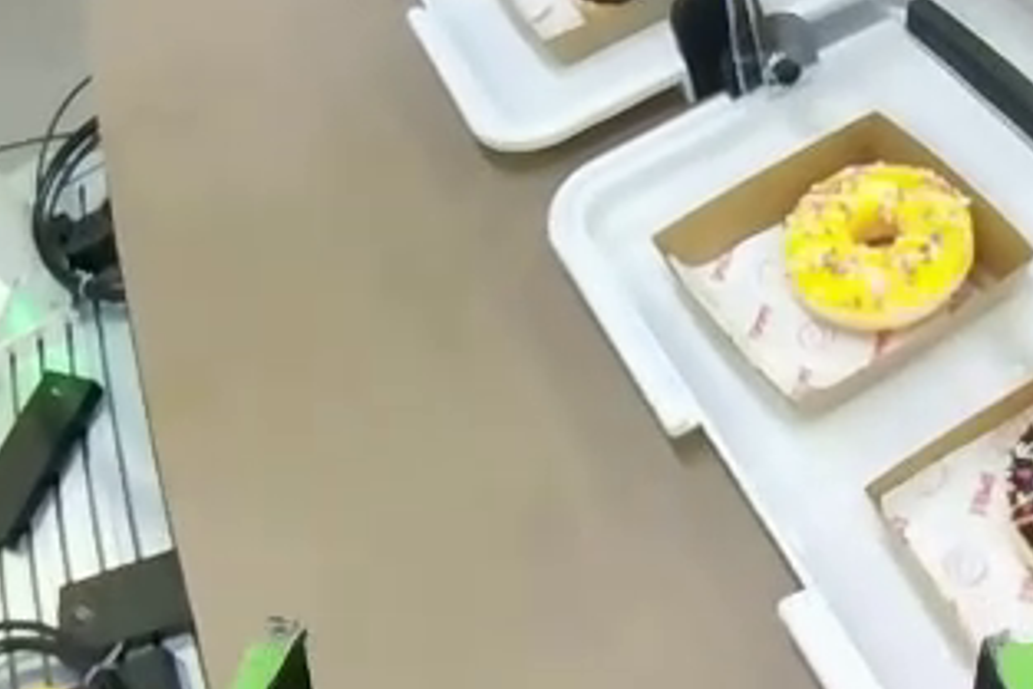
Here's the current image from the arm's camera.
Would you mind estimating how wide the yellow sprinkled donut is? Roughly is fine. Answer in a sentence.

I'd put it at 9 cm.

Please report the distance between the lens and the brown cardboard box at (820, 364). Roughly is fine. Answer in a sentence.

It's roughly 56 cm from the lens.

